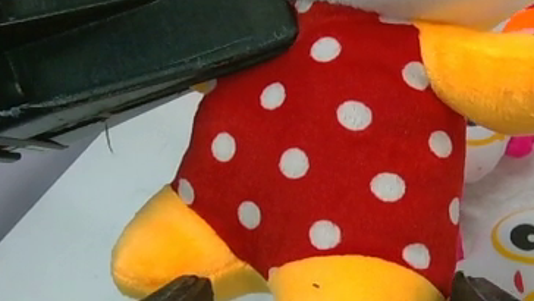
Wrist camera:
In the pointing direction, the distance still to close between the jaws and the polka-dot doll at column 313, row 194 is 1.3 centimetres.
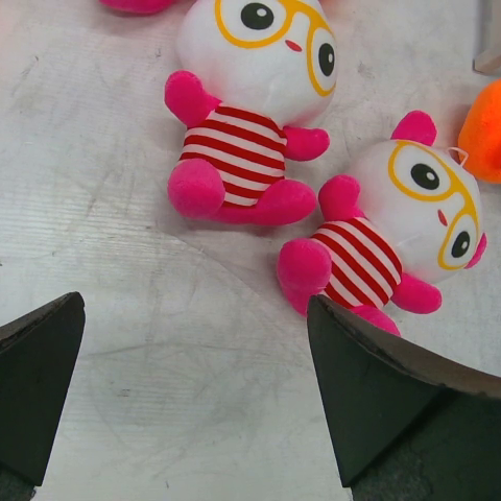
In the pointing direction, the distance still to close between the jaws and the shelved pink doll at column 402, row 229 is 12.4 centimetres.
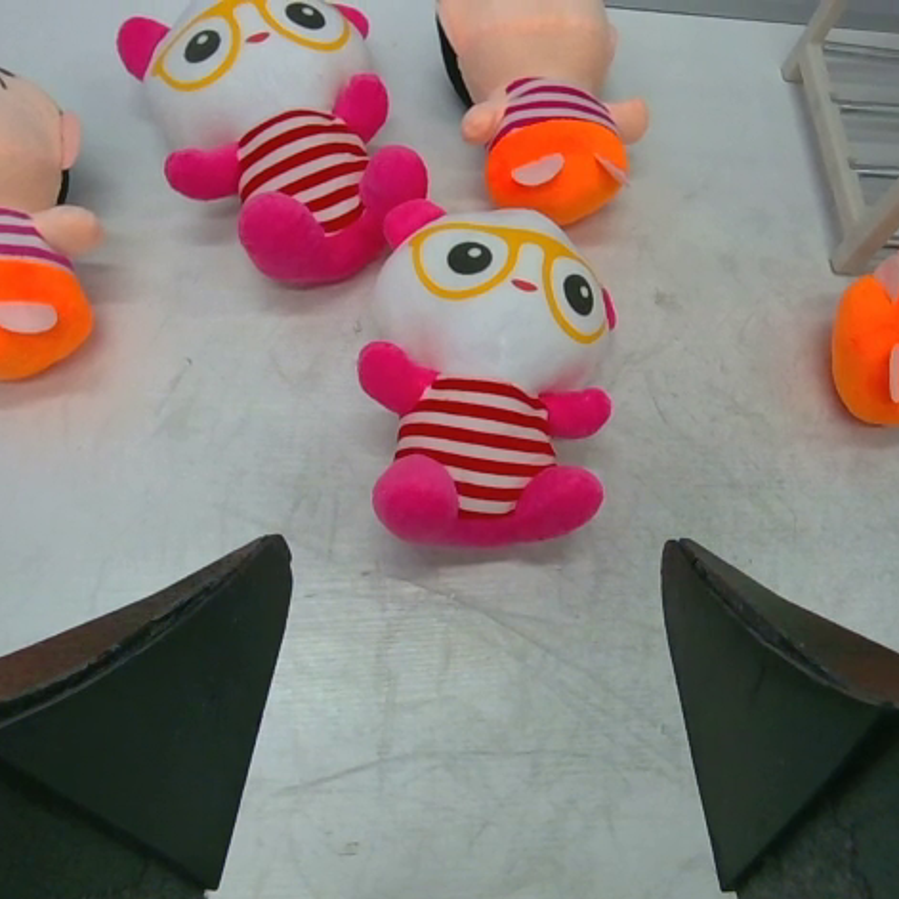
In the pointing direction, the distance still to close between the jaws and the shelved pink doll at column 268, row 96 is 32.8 centimetres.
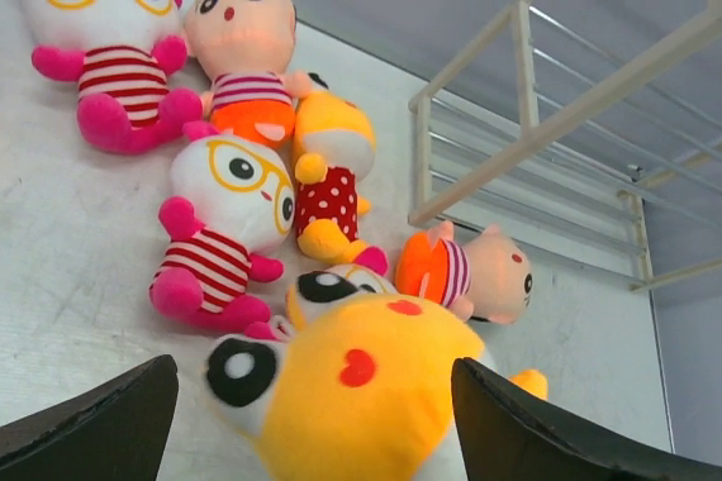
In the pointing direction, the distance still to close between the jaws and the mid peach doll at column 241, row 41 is 40.8 centimetres.
